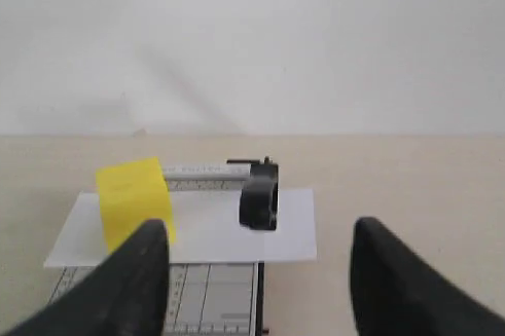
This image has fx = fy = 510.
### Which direction, left or right, aligns the end effector with the paper at column 133, row 190?
Going by the photo, left.

### How much further along its pointing direction must the tool tip go to reach the level of the paper at column 133, row 190?
310 mm or so.

